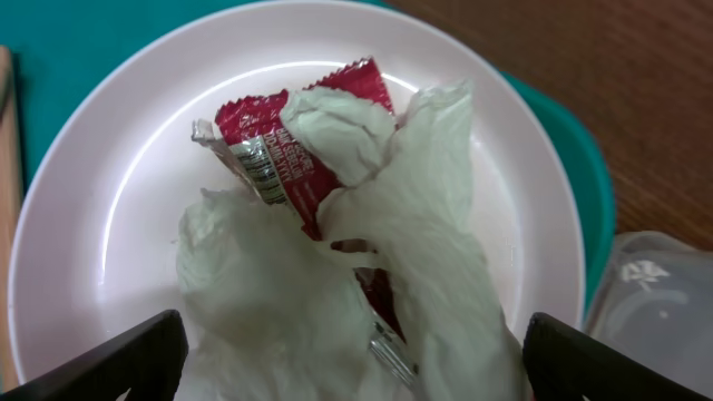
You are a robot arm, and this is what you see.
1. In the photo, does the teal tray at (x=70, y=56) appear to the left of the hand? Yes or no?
yes
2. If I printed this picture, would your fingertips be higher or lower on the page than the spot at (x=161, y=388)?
higher
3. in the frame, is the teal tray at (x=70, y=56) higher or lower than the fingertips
higher
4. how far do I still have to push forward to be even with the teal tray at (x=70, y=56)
68 mm
